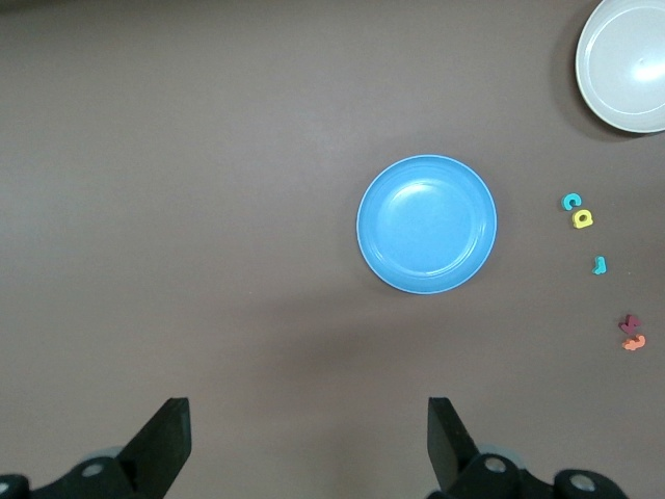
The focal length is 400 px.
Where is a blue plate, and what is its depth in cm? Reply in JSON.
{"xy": [428, 212], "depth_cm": 58.3}
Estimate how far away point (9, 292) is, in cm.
62.9
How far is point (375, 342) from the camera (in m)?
0.619
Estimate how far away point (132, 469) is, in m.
0.112
